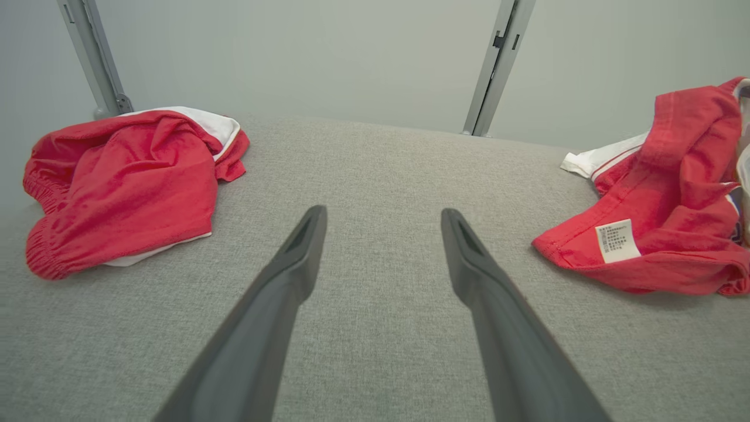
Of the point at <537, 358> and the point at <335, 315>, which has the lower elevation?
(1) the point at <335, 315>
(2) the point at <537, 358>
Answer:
1
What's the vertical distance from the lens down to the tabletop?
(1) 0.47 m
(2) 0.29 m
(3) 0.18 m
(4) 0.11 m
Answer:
3
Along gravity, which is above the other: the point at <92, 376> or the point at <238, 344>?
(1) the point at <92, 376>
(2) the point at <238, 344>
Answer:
2
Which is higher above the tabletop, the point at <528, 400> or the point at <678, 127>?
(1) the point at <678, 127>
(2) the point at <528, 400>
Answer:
2
